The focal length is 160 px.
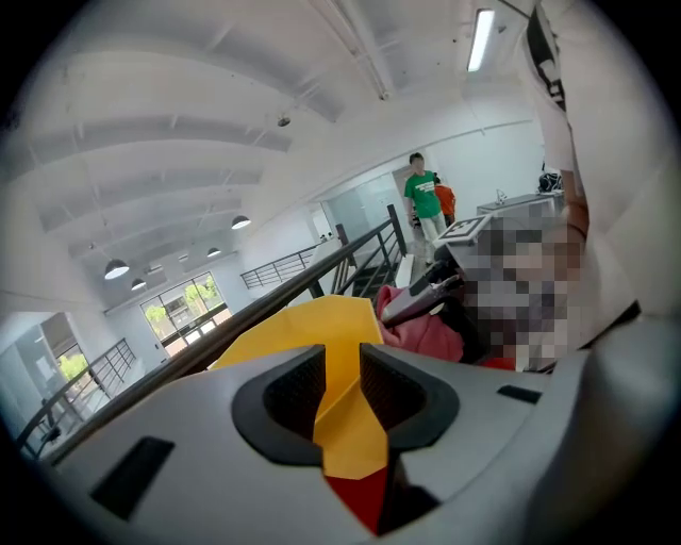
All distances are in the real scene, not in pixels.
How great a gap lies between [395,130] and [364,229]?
294.6 cm

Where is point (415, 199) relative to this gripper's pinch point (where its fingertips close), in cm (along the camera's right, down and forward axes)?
(107.5, -105.5, 200.2)

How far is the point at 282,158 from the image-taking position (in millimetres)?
3571

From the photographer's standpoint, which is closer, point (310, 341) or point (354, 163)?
point (310, 341)

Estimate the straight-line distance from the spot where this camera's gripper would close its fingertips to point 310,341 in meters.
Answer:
0.17

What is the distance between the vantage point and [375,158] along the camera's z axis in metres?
3.06

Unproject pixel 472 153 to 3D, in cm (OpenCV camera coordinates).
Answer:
(279.0, -242.7, 238.1)

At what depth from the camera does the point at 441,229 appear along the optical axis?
7.171 feet

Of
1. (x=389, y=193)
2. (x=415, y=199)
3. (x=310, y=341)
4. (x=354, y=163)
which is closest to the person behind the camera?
(x=310, y=341)

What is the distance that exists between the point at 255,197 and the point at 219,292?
4.00 meters

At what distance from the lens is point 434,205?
79.19 inches

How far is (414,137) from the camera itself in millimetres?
2610

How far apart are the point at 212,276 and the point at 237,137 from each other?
5.26 meters

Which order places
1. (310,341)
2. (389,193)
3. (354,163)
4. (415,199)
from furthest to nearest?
(389,193) > (354,163) > (415,199) > (310,341)

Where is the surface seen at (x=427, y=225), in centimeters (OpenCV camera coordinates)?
(128.0, -64.3, 217.9)

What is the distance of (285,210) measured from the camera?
4.37m

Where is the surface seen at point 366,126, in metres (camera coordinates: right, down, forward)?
(0.550, -3.062, 2.764)

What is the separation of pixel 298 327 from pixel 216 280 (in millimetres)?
7111

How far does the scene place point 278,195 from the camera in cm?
417.9

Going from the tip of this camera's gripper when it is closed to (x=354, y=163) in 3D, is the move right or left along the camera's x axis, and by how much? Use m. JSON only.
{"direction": "right", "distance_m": 0.305}

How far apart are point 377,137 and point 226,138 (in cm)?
295.2

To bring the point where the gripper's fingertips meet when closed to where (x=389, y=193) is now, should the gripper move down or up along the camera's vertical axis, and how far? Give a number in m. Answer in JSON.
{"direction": "up", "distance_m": 2.317}

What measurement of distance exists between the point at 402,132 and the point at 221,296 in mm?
7785

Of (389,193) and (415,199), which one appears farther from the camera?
(389,193)

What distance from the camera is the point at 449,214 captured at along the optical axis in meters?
2.44

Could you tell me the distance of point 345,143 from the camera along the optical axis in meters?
3.07

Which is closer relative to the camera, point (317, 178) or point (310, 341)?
point (310, 341)
